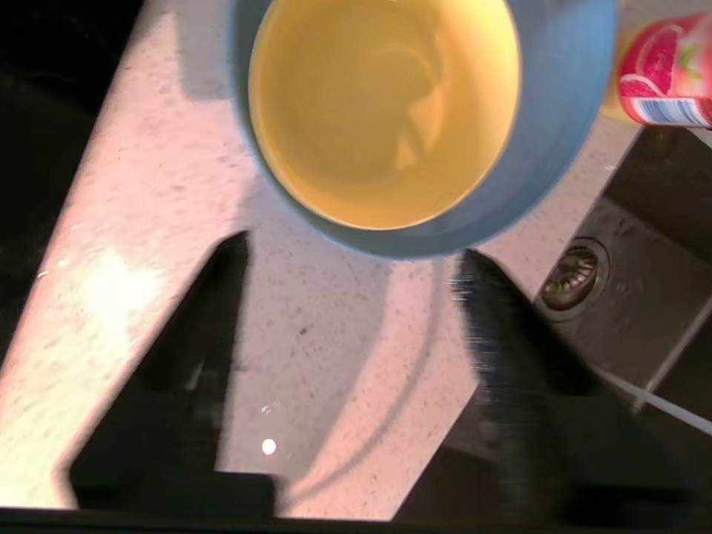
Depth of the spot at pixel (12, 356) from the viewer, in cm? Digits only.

22.7

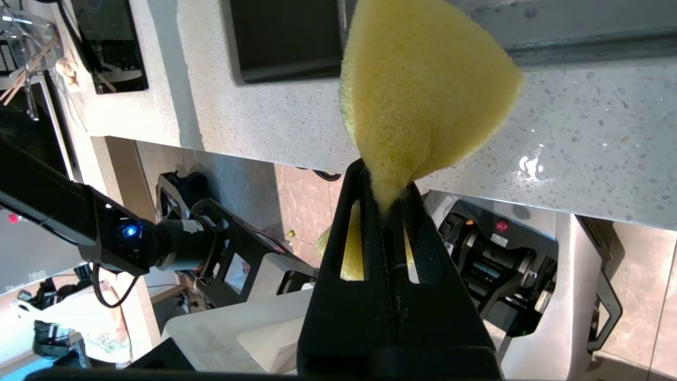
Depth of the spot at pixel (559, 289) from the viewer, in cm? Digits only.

87.0

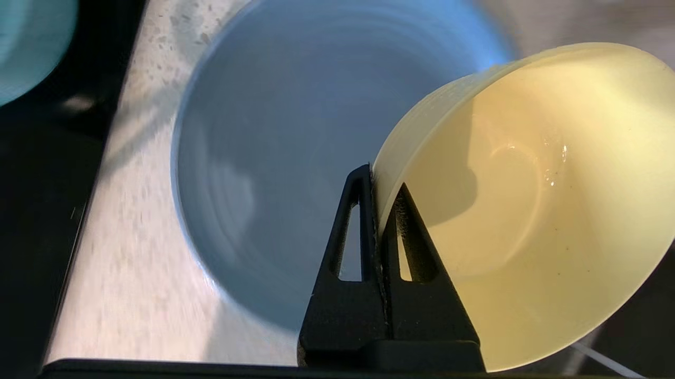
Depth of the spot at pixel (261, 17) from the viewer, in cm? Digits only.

16.8

